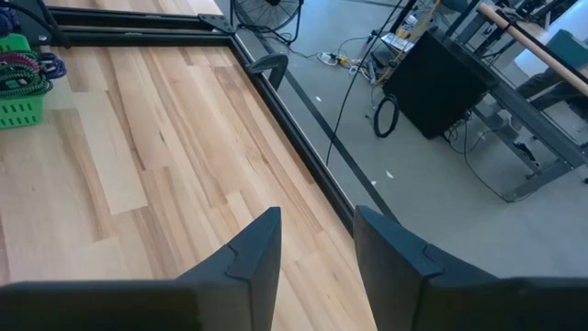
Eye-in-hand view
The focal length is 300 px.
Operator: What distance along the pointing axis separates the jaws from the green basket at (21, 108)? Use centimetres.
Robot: Still 24.1cm.
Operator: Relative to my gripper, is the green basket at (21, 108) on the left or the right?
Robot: My answer: left.
